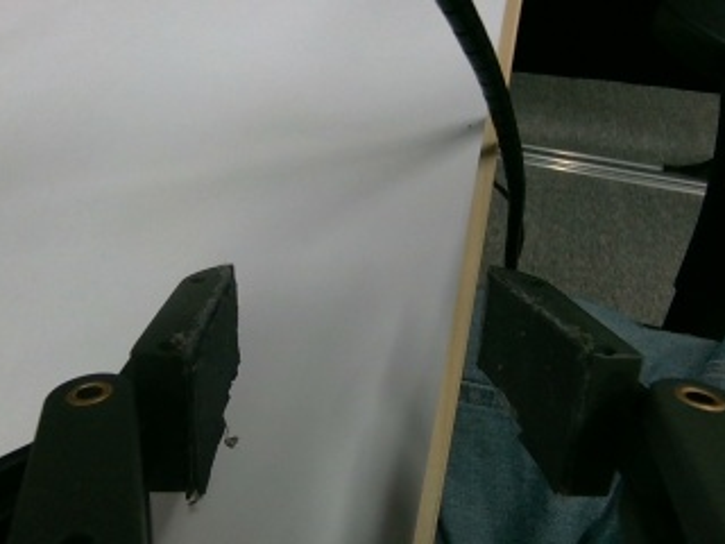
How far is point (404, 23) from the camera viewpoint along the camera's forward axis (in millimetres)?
327

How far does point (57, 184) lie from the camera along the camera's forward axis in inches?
8.22

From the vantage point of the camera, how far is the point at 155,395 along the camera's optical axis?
7.0 cm

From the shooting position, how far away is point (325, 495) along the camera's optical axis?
5.12 inches

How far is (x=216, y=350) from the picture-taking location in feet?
0.277

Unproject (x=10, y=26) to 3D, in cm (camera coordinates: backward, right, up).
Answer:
(-31.5, -24.2, 17.0)

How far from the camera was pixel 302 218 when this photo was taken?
20.0 centimetres

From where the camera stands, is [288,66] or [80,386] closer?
[80,386]

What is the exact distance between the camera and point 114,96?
10.17 inches

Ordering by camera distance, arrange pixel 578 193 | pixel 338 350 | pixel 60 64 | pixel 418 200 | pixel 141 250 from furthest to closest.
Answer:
pixel 578 193 > pixel 60 64 > pixel 418 200 > pixel 141 250 > pixel 338 350

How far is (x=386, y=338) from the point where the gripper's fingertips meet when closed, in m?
0.053

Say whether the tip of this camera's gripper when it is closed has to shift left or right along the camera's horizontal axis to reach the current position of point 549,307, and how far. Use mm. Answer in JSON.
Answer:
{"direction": "right", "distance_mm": 33}

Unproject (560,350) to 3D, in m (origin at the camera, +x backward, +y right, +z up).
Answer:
(-0.081, 0.031, -0.012)

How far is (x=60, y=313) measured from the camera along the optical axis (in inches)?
6.42

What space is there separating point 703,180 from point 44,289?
4.846 feet

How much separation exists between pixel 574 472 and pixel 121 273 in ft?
0.525

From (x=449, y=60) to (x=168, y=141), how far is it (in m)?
0.170

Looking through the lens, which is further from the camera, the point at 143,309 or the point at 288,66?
the point at 288,66

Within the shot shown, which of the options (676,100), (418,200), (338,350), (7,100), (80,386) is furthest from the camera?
(676,100)

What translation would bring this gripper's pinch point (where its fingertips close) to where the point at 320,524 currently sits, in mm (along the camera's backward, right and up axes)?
(-11, -10, -57)

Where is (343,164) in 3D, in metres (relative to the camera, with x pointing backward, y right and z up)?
(-0.225, -0.009, 0.049)

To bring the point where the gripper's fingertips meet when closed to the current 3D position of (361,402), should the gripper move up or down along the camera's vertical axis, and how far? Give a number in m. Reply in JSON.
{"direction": "down", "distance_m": 0.032}

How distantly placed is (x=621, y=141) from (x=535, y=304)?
1.486 meters

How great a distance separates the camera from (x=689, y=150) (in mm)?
1361

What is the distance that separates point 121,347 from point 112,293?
2.5 cm

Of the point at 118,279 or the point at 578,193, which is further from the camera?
the point at 578,193

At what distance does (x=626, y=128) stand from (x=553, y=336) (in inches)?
61.29
